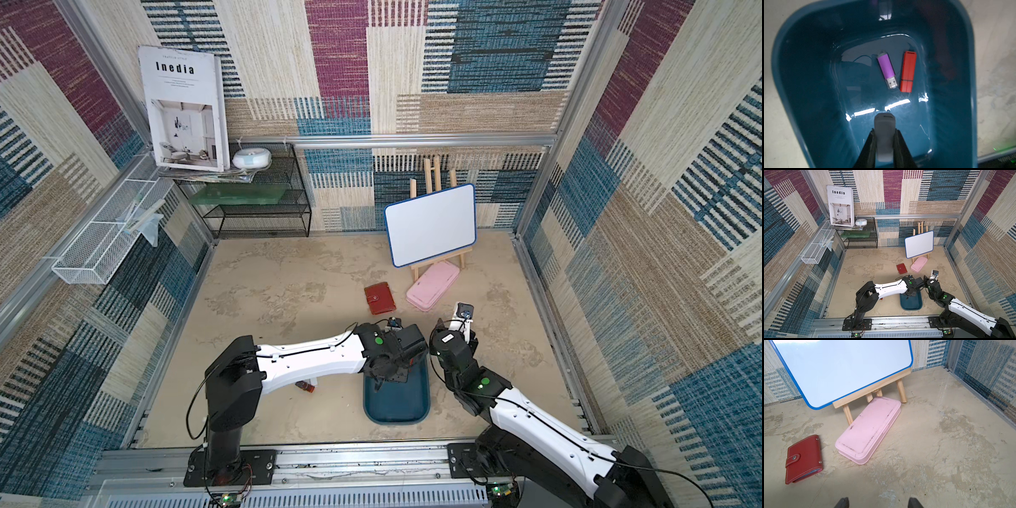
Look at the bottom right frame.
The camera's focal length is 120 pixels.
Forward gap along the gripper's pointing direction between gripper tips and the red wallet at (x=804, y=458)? 17.4 cm.
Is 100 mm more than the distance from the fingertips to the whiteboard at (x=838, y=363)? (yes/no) No.
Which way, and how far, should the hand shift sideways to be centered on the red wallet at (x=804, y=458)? Left by 18.0 cm.
